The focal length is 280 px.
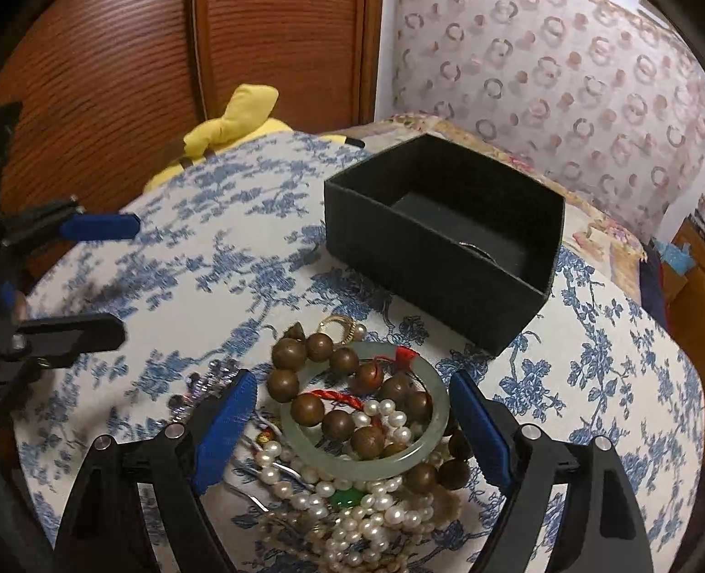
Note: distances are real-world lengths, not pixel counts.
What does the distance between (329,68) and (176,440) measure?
48.20 inches

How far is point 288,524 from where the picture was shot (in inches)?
3.23

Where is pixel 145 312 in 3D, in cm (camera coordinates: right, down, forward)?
(-14.4, 1.6, 15.6)

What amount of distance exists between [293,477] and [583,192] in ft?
7.000

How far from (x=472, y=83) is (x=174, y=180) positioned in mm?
1969

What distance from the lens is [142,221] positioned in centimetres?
22.6

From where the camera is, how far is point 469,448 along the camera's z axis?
9.4 cm

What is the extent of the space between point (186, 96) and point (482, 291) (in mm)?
902

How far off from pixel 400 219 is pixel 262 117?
1.927 feet

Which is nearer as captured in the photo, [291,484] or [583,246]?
[291,484]

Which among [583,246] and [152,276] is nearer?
[152,276]

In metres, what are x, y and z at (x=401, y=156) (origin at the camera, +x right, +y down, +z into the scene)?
(0.037, -0.099, 0.196)

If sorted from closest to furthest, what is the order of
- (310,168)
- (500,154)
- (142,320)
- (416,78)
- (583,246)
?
(142,320) → (310,168) → (583,246) → (500,154) → (416,78)

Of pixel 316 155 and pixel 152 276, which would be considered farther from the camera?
pixel 316 155

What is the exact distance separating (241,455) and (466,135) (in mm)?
1394

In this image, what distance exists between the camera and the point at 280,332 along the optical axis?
151mm

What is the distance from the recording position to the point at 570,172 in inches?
52.51

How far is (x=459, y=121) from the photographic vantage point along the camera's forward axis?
5.454 ft

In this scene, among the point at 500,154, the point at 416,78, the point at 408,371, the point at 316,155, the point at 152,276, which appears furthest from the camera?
the point at 416,78

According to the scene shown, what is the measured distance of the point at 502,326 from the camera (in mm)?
125

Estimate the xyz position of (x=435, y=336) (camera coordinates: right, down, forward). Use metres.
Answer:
(0.046, 0.028, 0.151)

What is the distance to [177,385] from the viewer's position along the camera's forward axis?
126 millimetres

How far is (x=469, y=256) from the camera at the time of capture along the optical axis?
0.115 meters
